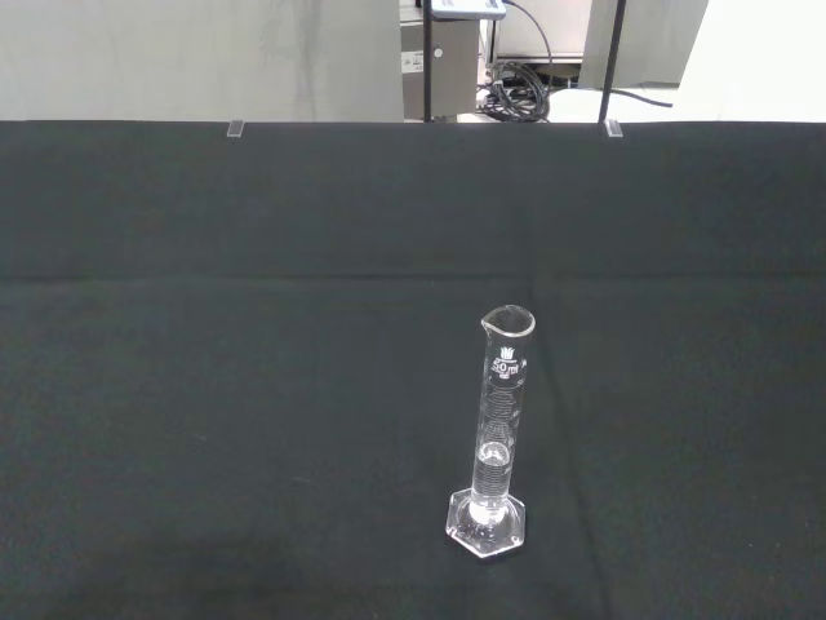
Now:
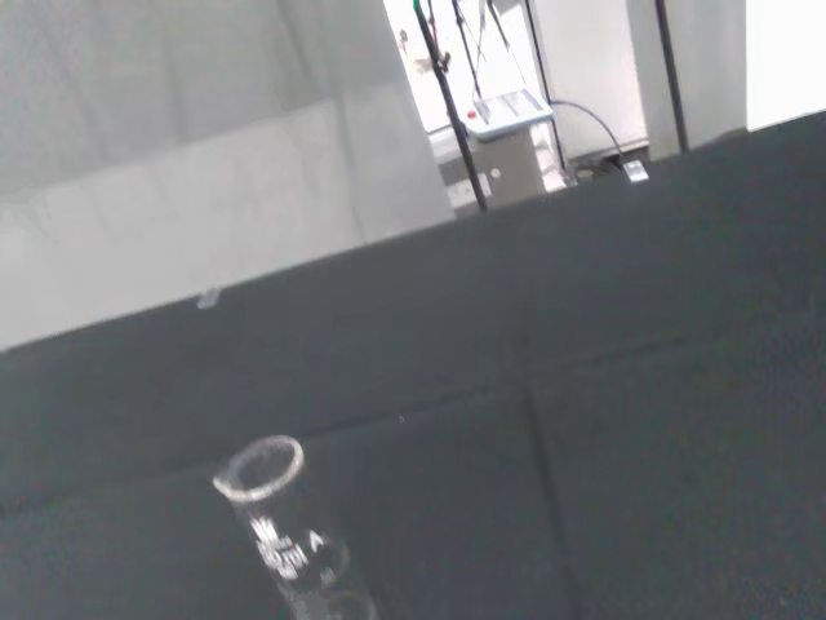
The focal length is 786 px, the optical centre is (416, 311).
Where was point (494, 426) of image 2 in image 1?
[507, 305]
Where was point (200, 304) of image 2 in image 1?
[229, 132]
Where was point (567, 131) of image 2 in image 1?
[506, 29]
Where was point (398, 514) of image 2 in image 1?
[440, 350]
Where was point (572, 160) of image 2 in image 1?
[500, 57]
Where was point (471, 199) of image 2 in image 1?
[415, 71]
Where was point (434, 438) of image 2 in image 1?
[462, 303]
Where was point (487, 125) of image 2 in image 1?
[445, 6]
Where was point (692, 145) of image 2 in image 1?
[614, 82]
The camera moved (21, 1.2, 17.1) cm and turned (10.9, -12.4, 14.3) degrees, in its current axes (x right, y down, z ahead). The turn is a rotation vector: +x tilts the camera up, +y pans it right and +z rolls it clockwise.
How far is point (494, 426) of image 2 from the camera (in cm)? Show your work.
Same point in image 1: (507, 305)
Lens distortion: small
With the camera's turn undone = (507, 305) rotated by (-10.9, 12.4, -14.3) degrees = (703, 412)
Disparity in x = 703 - 494 = 209 px
Pixels from centre = 703 - 416 = 287 px
Depth = (focal length * move right - pixels from centre * move ahead) / disparity = (786 * 21 - 287 * 17.1) / 209 = (16506 - 4907.7) / 209 = 11598.3 / 209 = 55.5 cm
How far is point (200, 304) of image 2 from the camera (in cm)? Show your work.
Same point in image 1: (229, 132)
Lens distortion: small
With the camera's turn undone = (229, 132) rotated by (-10.9, 12.4, -14.3) degrees = (385, 315)
Disparity in x = 385 - 200 = 185 px
Pixels from centre = 385 - 416 = -31 px
Depth = (focal length * move right - pixels from centre * move ahead) / disparity = (786 * 21 - (-31) * 17.1) / 185 = (16506 - (-530.1)) / 185 = 17036.1 / 185 = 92.1 cm
